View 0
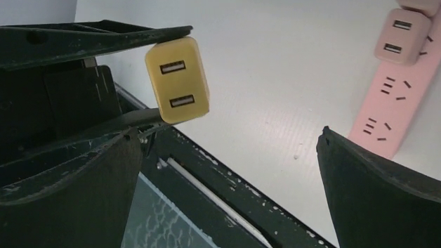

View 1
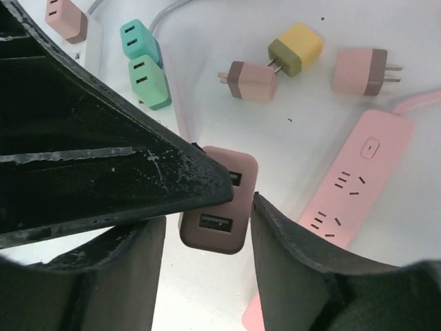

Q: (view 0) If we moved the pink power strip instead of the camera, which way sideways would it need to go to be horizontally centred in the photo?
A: Left.
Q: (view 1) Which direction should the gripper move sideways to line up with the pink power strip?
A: Right.
